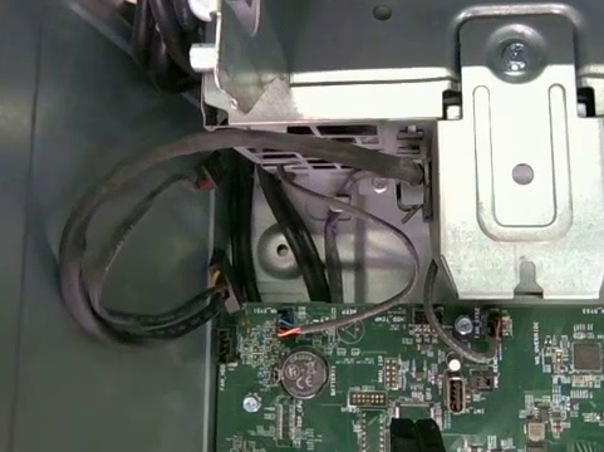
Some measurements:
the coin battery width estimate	2.2 cm.
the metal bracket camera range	14.0 cm.
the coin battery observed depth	21.4 cm.
